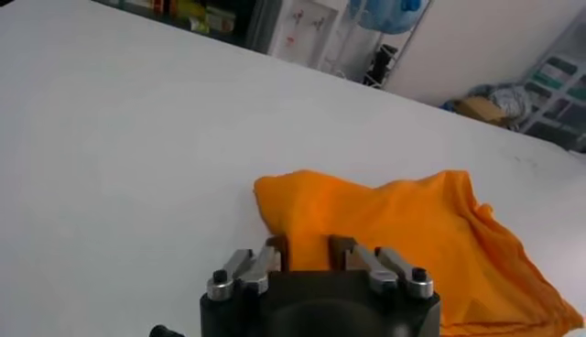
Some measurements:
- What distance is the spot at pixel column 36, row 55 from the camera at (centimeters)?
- It's about 30.2cm away.
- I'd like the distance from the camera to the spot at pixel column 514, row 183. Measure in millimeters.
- Maybe 510mm.
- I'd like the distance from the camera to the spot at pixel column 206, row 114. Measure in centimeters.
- The spot at pixel column 206, row 114 sits about 33.2cm away.
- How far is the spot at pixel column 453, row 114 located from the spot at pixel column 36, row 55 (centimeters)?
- Straight line: 74.5cm.
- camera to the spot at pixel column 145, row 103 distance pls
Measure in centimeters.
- Its depth is about 30.7cm.
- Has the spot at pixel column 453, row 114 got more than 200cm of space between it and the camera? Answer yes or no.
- no
